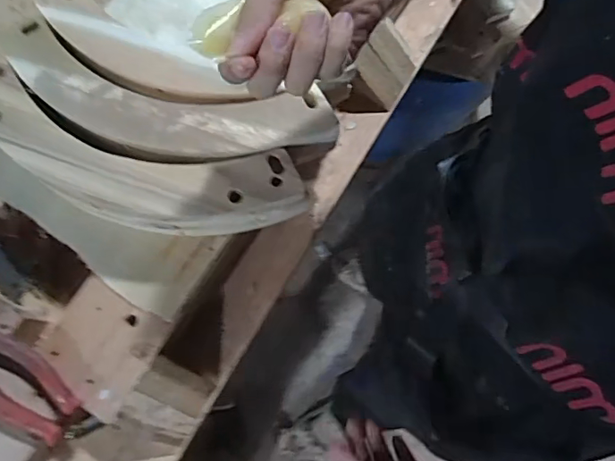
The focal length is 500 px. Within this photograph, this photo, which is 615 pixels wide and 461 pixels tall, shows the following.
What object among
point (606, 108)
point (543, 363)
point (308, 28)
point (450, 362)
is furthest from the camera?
point (450, 362)

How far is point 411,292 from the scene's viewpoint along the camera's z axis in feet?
1.537

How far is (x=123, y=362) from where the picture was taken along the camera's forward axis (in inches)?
15.48

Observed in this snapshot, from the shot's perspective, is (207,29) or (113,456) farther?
(113,456)

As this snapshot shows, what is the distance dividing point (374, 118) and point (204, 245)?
8.52 inches

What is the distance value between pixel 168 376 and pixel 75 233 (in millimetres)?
142

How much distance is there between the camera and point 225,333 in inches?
17.78

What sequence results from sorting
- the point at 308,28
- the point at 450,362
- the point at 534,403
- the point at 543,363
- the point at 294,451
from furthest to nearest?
the point at 294,451 > the point at 450,362 > the point at 534,403 > the point at 543,363 > the point at 308,28

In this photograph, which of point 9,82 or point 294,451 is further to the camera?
point 294,451

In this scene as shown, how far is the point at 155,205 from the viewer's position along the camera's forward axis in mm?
364

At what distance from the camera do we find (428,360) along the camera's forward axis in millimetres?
381

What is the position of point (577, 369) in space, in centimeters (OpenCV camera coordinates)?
(15.6, 7.9, 31.1)

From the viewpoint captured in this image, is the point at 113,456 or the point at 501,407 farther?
the point at 113,456

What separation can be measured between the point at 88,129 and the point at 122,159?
41 mm

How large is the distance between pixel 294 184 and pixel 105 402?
21.8 centimetres

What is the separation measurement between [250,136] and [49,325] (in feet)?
0.807

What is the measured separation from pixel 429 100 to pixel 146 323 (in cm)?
74.4

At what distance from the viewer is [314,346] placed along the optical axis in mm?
1254

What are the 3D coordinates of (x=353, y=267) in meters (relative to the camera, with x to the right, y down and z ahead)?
(0.111, 0.088, 1.275)

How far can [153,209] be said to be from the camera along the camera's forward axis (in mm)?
364

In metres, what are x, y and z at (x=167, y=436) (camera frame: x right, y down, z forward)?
(-0.113, 0.164, 0.416)

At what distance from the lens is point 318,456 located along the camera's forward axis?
1.157 meters

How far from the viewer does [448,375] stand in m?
0.407
